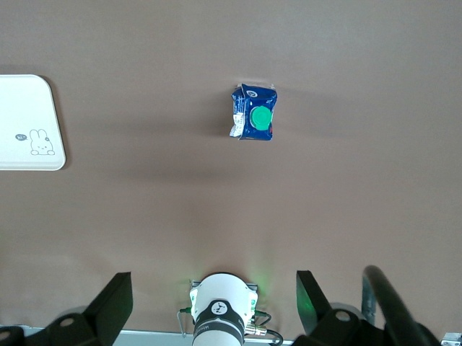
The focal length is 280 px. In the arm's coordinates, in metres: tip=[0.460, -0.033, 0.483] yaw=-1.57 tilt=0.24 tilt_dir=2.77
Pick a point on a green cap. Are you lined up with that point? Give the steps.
Green cap: pixel (260, 114)
Where the gripper would land: (244, 129)
Offset right in the picture ≈ 0.031 m
Offset up in the picture ≈ 0.057 m
Picture right, in the arm's axes = (cos(yaw), sin(yaw)) = (cos(-1.57), sin(-1.57)) = (0.001, -1.000)
Picture up, in the arm's axes = (-sin(yaw), cos(yaw)) = (1.000, 0.001)
Move = offset right × picture right + offset up × picture up = 0.031 × (0.001, -1.000) + 0.057 × (1.000, 0.001) = (0.057, -0.031) m
New position = tip + move = (0.460, -0.033) + (0.057, -0.031) = (0.517, -0.064) m
Distance to move = √(0.057² + (-0.031)²) = 0.065 m
Lined up (within 0.02 m)? 0.065 ≥ 0.02, so no
